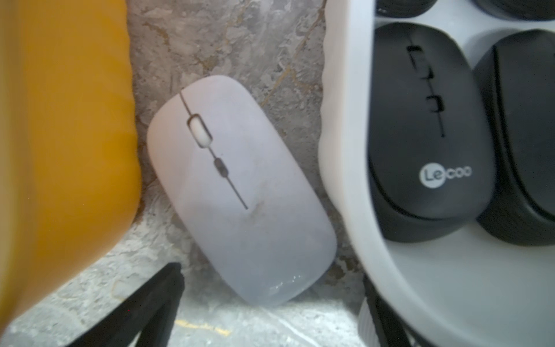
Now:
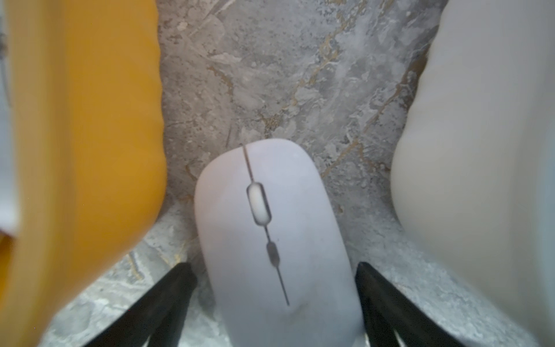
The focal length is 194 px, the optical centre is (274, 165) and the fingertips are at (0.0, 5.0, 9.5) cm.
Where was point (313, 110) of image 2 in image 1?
[244, 46]
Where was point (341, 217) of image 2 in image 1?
[285, 139]
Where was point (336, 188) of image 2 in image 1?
[277, 113]
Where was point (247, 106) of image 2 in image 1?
[183, 52]
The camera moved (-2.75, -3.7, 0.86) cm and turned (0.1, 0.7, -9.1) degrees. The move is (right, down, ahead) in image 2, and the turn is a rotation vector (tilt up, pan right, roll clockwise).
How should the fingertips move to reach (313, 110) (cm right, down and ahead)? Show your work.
In image 1: (244, 46)
Lens distortion: small
With the camera's turn undone = (244, 46) rotated by (-0.1, -0.7, 9.1) degrees = (261, 43)
Parallax in y = 43 - 110 = -67 px
Pixels from centre = 43 - 165 = -122 px
Depth = (focal length * move down - pixels from centre * move ahead) / parallax = (194 * (-3.7) - (-122) * 0.86) / (-67) = (-717.8 - (-104.92)) / (-67) = -612.88 / (-67) = 9.1 cm
Right of the camera ~ 1.8 cm
Down from the camera ~ -2.4 cm
From the fingertips = (right, down, depth) - fingertips = (1.8, -2.4, 9.1) - (0.0, 5.0, 9.5) = (1.8, -7.4, -0.4) cm
Is that point where the fingertips would close? no
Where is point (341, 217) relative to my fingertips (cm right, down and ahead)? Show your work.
In image 1: (285, 139)
Lens distortion: small
With the camera's turn undone = (285, 139) rotated by (-0.1, -0.7, 9.1) degrees = (287, 141)
Parallax in y = 141 - 217 = -76 px
Pixels from centre = 141 - 165 = -24 px
Depth = (focal length * move down - pixels from centre * move ahead) / parallax = (194 * (-3.7) - (-24) * 0.86) / (-76) = (-717.8 - (-20.64)) / (-76) = -697.16 / (-76) = 9.2 cm
Right of the camera ~ 3.2 cm
Down from the camera ~ 2.3 cm
From the fingertips = (right, down, depth) - fingertips = (3.2, 2.3, 9.2) - (0.0, 5.0, 9.5) = (3.2, -2.7, -0.3) cm
Is that point where the fingertips would close? no
